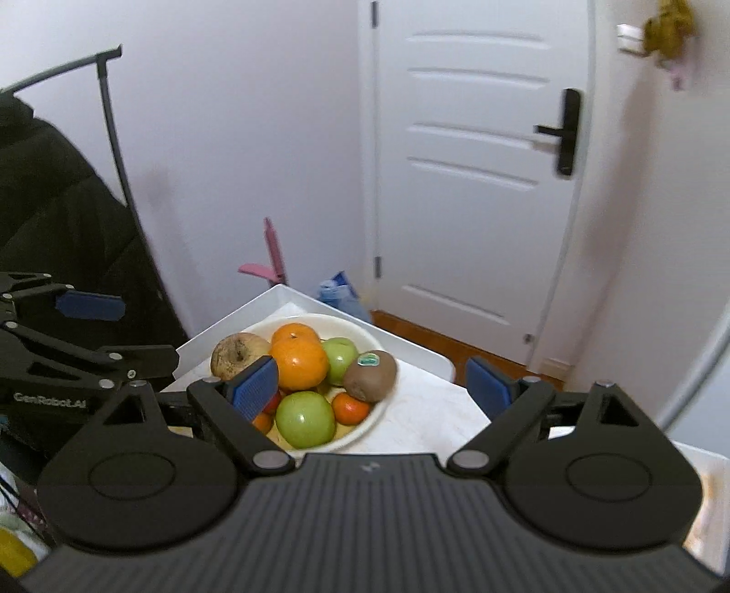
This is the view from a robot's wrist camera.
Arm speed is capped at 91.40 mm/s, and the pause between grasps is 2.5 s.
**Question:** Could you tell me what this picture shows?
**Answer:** A black robotic gripper with blue pads is open in front of a bowl of round fruit-like items on a white surface, with a white door behind.

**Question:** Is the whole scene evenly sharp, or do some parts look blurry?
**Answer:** The middle looks fairly clear, but the right edge is noticeably blurry.

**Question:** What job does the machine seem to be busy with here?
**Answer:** Apparently picking up or placing fruit-like items

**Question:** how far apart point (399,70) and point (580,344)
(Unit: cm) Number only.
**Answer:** 124.6

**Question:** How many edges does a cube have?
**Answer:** 12 edges

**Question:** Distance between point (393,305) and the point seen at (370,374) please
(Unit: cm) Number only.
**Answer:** 133.6

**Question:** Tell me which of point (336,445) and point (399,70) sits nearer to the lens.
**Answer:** point (336,445)

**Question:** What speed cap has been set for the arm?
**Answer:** 91.40 mm/s

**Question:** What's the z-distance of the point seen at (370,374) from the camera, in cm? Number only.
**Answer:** 29.6

